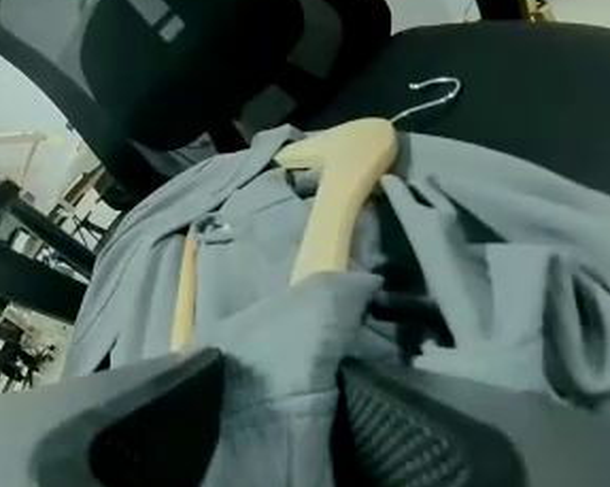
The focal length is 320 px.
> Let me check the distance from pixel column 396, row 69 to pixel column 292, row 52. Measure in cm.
Best guess: 16.6 centimetres.
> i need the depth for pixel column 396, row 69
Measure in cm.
Approximately 29.4 centimetres.
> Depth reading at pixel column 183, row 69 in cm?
Around 37.8 centimetres.
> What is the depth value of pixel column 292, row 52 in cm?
Estimated at 38.6 centimetres.
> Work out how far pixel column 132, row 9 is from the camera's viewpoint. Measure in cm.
I'd say 33.2 centimetres.
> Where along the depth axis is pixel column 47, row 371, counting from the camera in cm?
277.1 centimetres.
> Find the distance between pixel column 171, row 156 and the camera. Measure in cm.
That's 44.0 centimetres.
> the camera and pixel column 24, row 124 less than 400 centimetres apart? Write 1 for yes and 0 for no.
1
